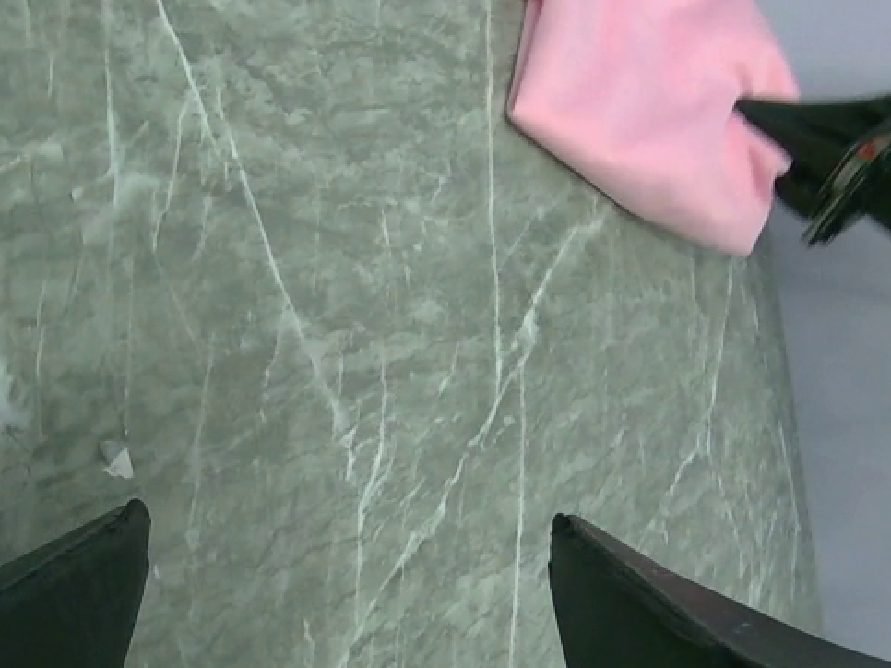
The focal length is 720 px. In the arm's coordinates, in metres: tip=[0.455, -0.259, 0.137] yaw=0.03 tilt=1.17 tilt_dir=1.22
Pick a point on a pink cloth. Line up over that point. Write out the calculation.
Pink cloth: at (629, 80)
Spot straight below the gripper: (121, 530)
Error right in the picture ≈ 0.269 m
Error up in the picture ≈ 0.266 m
Picture right, in the arm's axes = (cos(yaw), sin(yaw)) = (cos(0.03), sin(0.03)) = (1.000, 0.030)
Picture up, in the arm's axes = (-sin(yaw), cos(yaw)) = (-0.030, 1.000)
Move = error right · picture right + error up · picture up = 0.269 · (1.000, 0.030) + 0.266 · (-0.030, 1.000) = (0.261, 0.274) m
Goal = tip + move = (0.455, -0.259) + (0.261, 0.274) = (0.716, 0.015) m
Length of the move = √(0.261² + 0.274²) = 0.378 m
Lined up already (within 0.02 m)? 0.378 ≥ 0.02, so no
